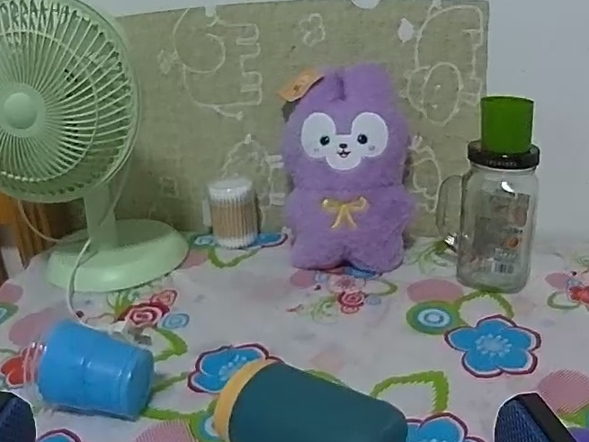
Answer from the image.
Scanning the image from right to left, is the green fan passed before the purple plush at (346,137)?
no

Measuring each object's horizontal distance from the right edge of the image, which is farther, the purple plush or the green fan?
the green fan

